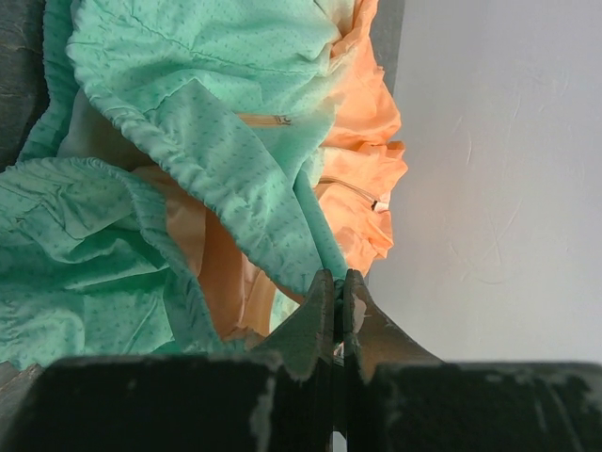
Input: Identify the one closer to the camera: point (115, 81) or point (526, 229).
Output: Point (115, 81).
Input: Could you estimate how far point (590, 356) is from the camera? A rough figure will do. Don't use digits.
Output: Six hundred ninety-two millimetres.
Input: Find the depth of point (553, 307). A rough figure will do. Don't use digits.
Output: Seven hundred nineteen millimetres.
Input: Give me the depth of point (382, 24). A rough figure will do. Don't use digits.
Output: Six hundred eighty-one millimetres.
Input: How far does the camera sit from point (245, 177)? A rough figure will do. Don't use digits.
Output: One hundred eighty-eight millimetres.
Input: Give me the range from the camera to point (492, 314). A rough figure will do. Don't use digits.
Output: Seven hundred sixty-seven millimetres.
Input: Next, the distance between point (382, 24) and point (590, 356). A rough figure will do. Don't use digits.
Output: Seven hundred six millimetres.
Input: Calculate the distance from point (492, 314) to point (526, 229). A rough figure will do. Don't use digits.
Output: One hundred seventy-nine millimetres.
